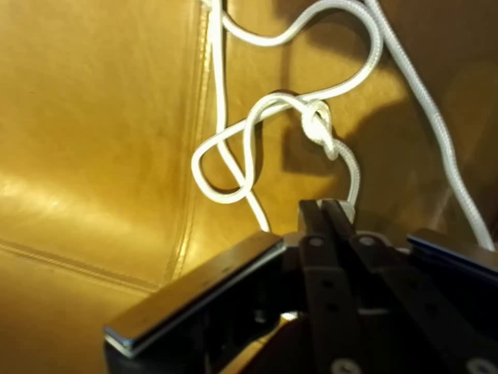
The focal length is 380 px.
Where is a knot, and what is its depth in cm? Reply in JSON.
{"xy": [315, 116], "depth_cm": 24.2}
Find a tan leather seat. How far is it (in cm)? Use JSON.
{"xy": [82, 222], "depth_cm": 33.0}
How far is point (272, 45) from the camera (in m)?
0.240
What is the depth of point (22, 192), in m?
0.334
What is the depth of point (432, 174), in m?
0.243
